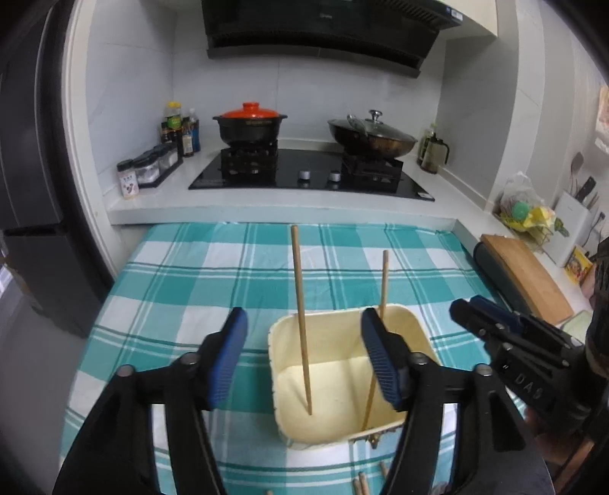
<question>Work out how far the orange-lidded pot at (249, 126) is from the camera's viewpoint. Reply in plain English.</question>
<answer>The orange-lidded pot at (249, 126) is at a depth of 623 millimetres.</answer>
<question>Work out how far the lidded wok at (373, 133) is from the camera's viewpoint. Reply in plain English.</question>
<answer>The lidded wok at (373, 133) is at a depth of 604 millimetres.</answer>
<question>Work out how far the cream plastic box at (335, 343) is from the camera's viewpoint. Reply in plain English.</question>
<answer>The cream plastic box at (335, 343) is at a depth of 269 millimetres.</answer>
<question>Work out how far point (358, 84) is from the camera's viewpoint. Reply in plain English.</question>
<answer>Point (358, 84) is at a depth of 821 millimetres.</answer>
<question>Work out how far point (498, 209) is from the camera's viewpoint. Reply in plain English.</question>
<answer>Point (498, 209) is at a depth of 643 millimetres.</answer>
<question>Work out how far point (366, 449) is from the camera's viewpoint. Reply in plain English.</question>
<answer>Point (366, 449) is at a depth of 207 millimetres.</answer>
